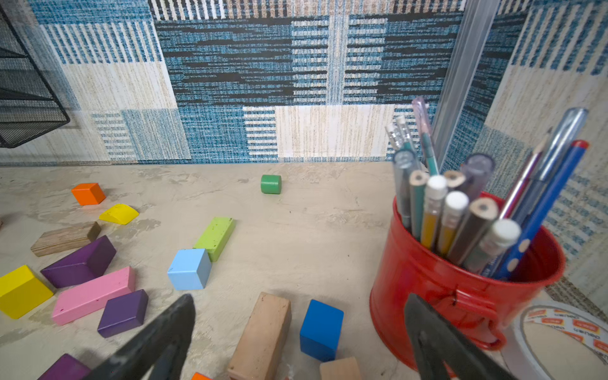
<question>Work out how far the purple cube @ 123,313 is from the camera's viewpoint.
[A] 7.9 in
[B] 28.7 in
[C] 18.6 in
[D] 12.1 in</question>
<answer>[A]</answer>
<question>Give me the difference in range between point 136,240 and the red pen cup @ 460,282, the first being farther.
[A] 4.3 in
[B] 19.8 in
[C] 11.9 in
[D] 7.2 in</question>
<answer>[D]</answer>
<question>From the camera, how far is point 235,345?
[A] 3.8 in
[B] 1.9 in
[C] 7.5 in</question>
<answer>[C]</answer>
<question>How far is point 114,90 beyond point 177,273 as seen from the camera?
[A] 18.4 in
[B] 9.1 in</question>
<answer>[B]</answer>
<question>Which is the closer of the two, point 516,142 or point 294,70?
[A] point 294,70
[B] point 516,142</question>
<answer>[B]</answer>
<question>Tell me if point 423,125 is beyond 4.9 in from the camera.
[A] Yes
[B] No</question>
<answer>[A]</answer>
